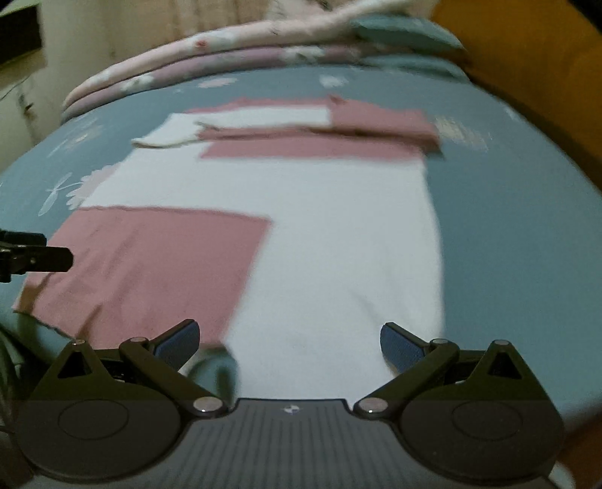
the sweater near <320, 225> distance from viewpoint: 0.24 m
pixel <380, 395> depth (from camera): 0.06 m
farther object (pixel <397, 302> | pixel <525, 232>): Pixel <525, 232>
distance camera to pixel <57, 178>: 0.43 m
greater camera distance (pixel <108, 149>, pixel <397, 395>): Pixel <108, 149>
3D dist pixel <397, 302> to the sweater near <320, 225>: 0.09 m
